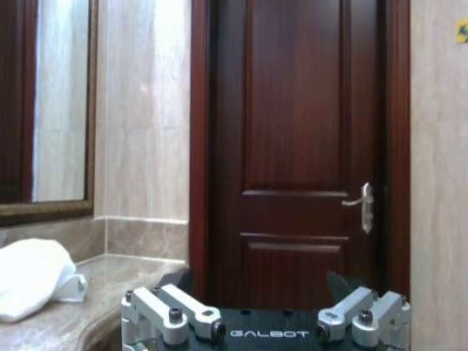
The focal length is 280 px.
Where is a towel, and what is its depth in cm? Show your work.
Location: (30, 273)
Edges: (8, 245), (29, 314)
Size in the image = √((29 - 8)² + (314 - 245)²) = 72 px
Actual size ≈ 17.8 cm
Depth = focal length × actual size / size in the image = 280 × 17.8 / 72 = 69.2 cm
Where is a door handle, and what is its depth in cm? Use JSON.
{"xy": [365, 201], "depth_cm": 112.5}
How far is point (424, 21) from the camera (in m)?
1.026
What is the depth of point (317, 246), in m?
1.171
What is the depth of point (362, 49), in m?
1.155
